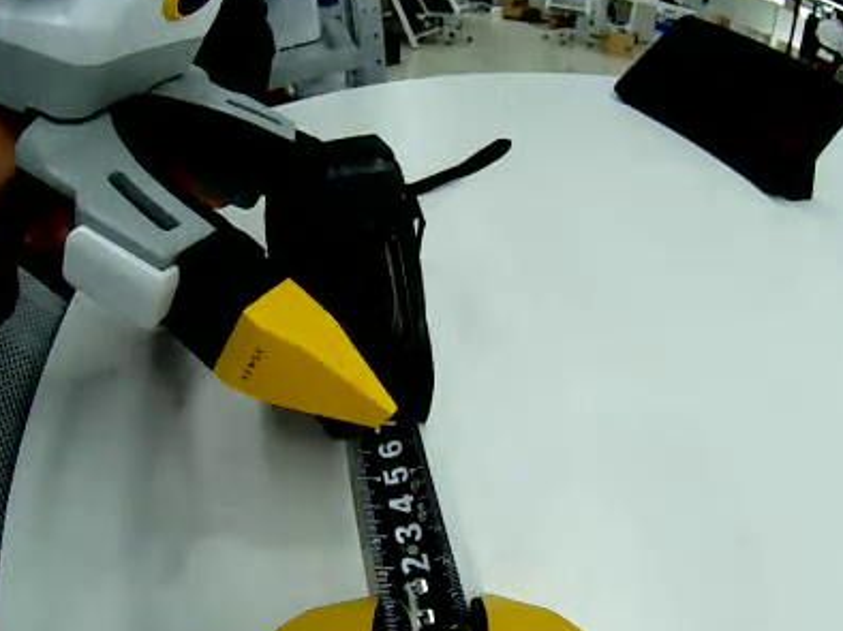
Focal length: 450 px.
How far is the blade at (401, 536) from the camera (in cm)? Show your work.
Actual span ≈ 2.3 cm
Endpoints: (363, 547), (444, 524)
Span in pixels = √((444 − 363)² + (547 − 524)²) = 84 px
Distance = focal length × actual span ÷ span in pixels = 450 × 2.3 ÷ 84 = 12.3 cm
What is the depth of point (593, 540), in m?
0.14
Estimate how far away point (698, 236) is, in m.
0.23
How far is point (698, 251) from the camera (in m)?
0.22
